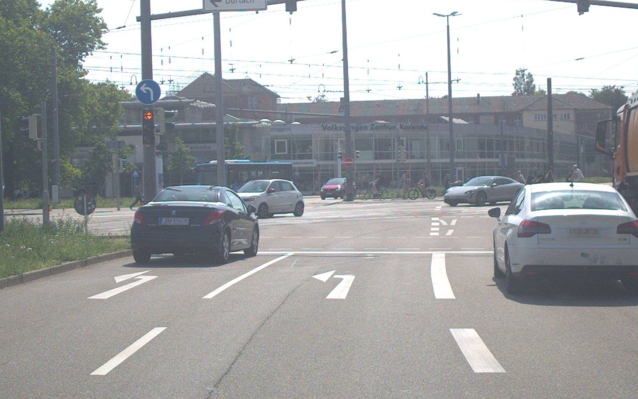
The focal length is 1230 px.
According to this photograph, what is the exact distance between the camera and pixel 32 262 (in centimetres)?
1770

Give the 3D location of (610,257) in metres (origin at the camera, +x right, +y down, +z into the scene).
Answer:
(3.58, 0.71, 15.15)

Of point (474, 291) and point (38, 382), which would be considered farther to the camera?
point (474, 291)

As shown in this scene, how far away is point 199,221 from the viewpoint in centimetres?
2122

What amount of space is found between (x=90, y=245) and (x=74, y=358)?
11246 mm

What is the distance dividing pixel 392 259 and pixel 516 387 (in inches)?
544

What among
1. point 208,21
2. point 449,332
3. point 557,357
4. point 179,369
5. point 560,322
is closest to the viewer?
point 179,369

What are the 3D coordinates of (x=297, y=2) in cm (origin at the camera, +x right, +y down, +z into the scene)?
(-49, -455, 2863)

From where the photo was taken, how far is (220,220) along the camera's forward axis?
2154 cm

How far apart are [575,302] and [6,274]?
749 centimetres

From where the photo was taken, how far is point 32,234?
20814mm

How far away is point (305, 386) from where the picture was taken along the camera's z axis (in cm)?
891

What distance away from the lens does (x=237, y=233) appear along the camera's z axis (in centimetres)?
2170

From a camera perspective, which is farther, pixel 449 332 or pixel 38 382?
pixel 449 332

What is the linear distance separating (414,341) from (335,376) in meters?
2.17

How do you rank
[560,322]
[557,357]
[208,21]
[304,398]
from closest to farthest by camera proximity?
[304,398]
[557,357]
[560,322]
[208,21]

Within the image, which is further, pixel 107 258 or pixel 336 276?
pixel 107 258

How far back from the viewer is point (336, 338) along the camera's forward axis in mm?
11733

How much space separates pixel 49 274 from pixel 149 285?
6.09ft

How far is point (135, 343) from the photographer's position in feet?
36.9

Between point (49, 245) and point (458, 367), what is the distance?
38.8 feet

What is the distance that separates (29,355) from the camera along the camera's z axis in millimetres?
10606

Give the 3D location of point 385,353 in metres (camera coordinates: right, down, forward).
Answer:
(0.59, 1.35, 10.90)
